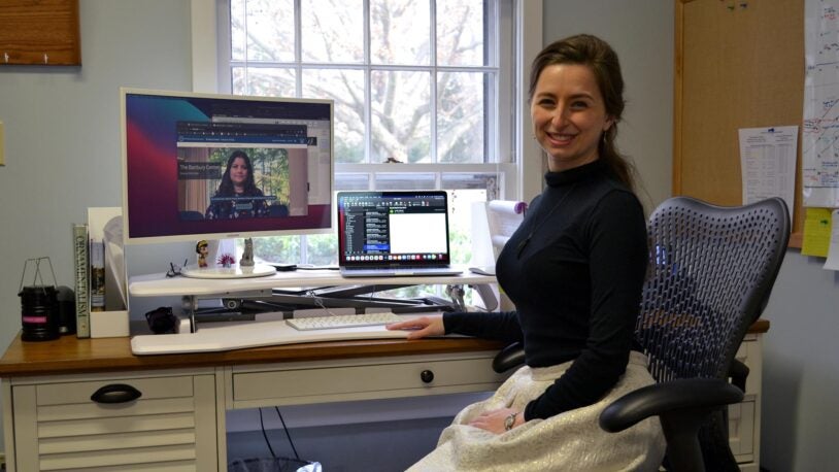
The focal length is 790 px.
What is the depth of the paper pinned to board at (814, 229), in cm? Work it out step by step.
Edges: (819, 208), (815, 257)
Real span ≈ 14.1 cm
Span in the image = √((819 - 815)² + (257 - 208)²) = 49 px
Depth = focal length · real span / span in the image = 790 · 14.1 / 49 = 227.3 cm
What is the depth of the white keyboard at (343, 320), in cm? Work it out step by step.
Edges: (288, 325), (400, 318)
Real span ≈ 30.1 cm
Span in the image = √((400 - 288)² + (325 - 318)²) = 112 px
Depth = focal length · real span / span in the image = 790 · 30.1 / 112 = 212.3 cm
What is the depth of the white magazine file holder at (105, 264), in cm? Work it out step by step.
Edges: (106, 206), (110, 337)
Real span ≈ 33.6 cm
Span in the image = √((110 - 106)² + (337 - 206)²) = 131 px
Depth = focal length · real span / span in the image = 790 · 33.6 / 131 = 202.6 cm
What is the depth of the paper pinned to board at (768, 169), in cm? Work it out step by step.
Edges: (791, 125), (791, 214)
Real span ≈ 27.2 cm
Span in the image = 214 - 125 = 89 px
Depth = focal length · real span / span in the image = 790 · 27.2 / 89 = 241.4 cm
